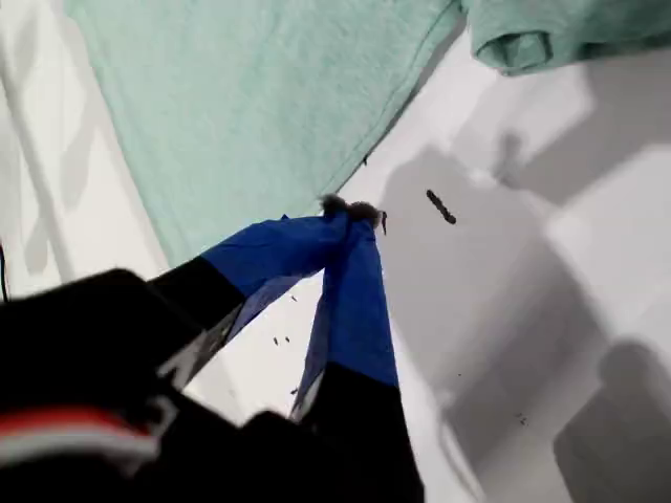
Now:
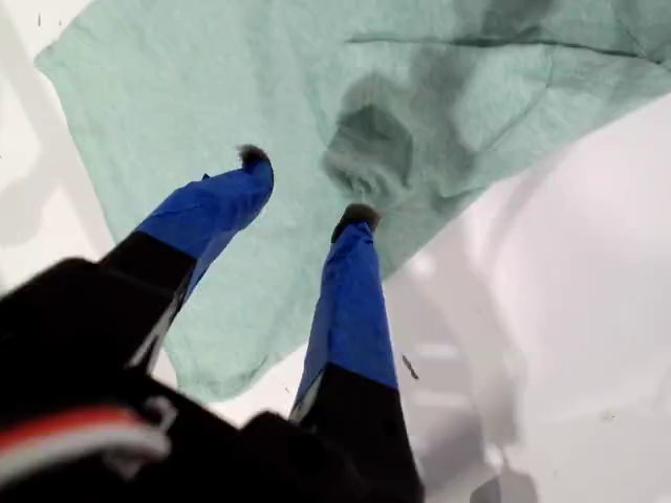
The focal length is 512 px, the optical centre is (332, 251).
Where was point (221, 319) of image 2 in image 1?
[219, 226]
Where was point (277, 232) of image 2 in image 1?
[253, 68]
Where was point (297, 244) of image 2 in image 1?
[274, 75]
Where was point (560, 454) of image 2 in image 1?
out of view
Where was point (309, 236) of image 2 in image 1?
[285, 53]
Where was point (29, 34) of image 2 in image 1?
out of view
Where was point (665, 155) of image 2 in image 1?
out of view
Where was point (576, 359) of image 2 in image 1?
out of view
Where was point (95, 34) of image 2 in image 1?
out of view
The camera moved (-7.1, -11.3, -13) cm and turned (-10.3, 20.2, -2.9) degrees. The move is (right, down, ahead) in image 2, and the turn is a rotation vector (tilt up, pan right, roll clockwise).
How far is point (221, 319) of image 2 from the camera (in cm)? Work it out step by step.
In image 1: (219, 226)
Lens distortion: small
Without the rotation = (219, 226) rotated by (10.3, -20.2, 2.9) degrees = (1, 107)
Parallax in x = 1 - 221 = -220 px
Pixels from centre = 1 - 332 = -331 px
Depth = (focal length * move right - pixels from centre * move ahead) / parallax = (512 * (-7.1) - (-331) * (-13)) / (-220) = (-3635.2 - 4303) / (-220) = -7938.2 / (-220) = 36.1 cm
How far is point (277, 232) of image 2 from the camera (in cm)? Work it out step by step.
In image 1: (253, 68)
Lens distortion: small
Without the rotation = (253, 68) rotated by (10.3, -20.2, 2.9) degrees = (45, -89)
Parallax in y = -89 - 232 = -321 px
Pixels from centre = -89 - 251 = -340 px
Depth = (focal length * move down - pixels from centre * move ahead) / parallax = (512 * (-11.3) - (-340) * (-13)) / (-321) = (-5785.6 - 4420) / (-321) = -10205.6 / (-321) = 31.8 cm
